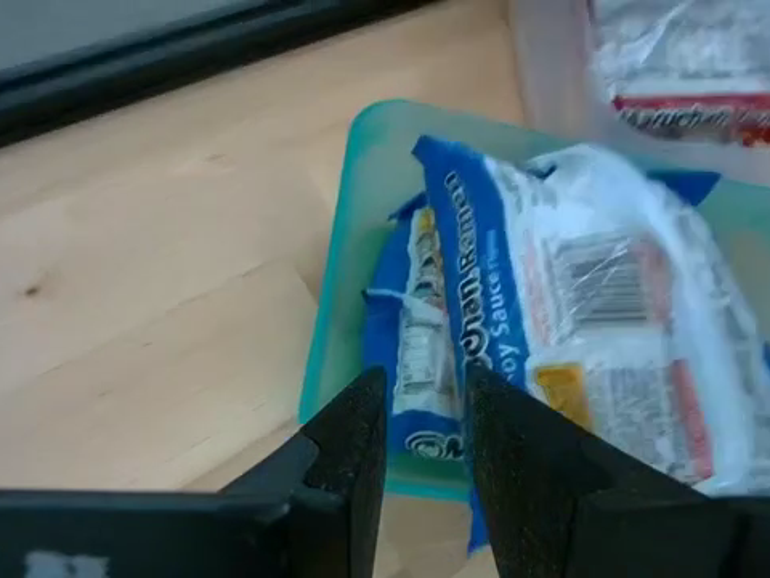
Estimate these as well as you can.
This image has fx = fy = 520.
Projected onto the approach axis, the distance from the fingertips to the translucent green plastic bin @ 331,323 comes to 9.3 centimetres.
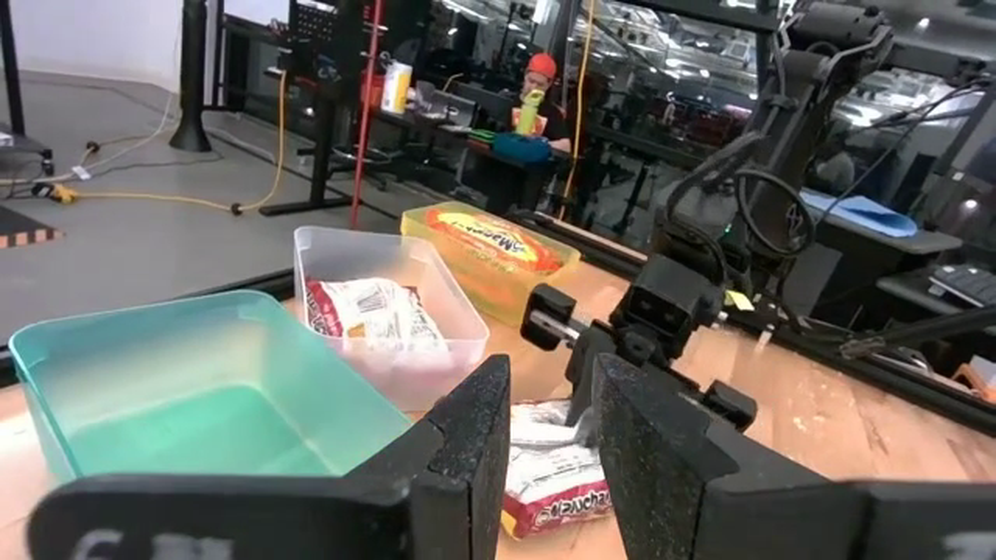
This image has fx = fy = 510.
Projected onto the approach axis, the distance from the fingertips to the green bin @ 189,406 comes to 17.0 centimetres.
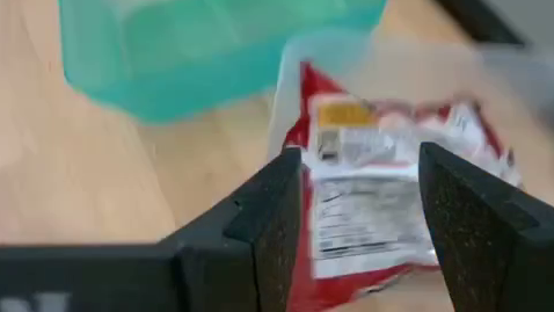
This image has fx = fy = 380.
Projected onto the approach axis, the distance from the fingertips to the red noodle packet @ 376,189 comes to 4.9 centimetres.
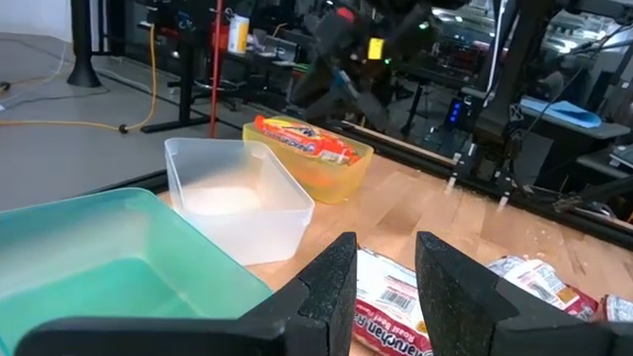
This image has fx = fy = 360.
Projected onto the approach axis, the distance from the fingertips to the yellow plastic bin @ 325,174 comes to 38.7 centimetres.
